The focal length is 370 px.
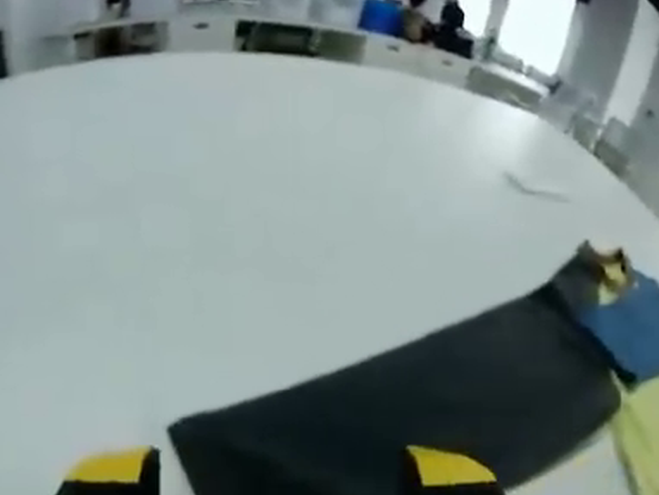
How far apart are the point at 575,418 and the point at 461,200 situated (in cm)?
25.9

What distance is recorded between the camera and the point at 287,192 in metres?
0.326

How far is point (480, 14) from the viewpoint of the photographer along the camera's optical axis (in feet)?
20.391

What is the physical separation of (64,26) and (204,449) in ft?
8.447

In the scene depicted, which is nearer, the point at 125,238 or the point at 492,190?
the point at 125,238

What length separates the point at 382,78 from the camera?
82.5 cm

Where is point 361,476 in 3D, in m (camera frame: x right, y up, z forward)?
(0.018, -0.106, 0.148)

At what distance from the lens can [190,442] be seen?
14.3cm

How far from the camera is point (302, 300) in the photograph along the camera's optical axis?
9.08 inches

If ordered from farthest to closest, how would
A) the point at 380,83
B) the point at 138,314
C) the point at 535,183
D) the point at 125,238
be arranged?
the point at 380,83
the point at 535,183
the point at 125,238
the point at 138,314

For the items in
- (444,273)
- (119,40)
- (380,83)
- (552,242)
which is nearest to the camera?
(444,273)

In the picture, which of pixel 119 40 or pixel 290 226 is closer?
pixel 290 226

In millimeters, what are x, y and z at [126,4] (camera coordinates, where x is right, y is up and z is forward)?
(-1127, 1547, 1607)

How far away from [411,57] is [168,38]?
4.918ft

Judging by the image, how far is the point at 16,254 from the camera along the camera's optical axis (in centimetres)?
20.5

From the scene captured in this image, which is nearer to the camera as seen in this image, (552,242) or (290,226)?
(290,226)

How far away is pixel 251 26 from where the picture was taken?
2694mm

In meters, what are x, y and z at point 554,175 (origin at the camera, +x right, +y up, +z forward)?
(0.438, 0.152, 0.603)

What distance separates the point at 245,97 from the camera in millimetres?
526

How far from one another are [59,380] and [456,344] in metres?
0.243

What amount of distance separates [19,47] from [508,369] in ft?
8.794

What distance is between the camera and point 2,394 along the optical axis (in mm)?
128

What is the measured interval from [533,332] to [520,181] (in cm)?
32.6
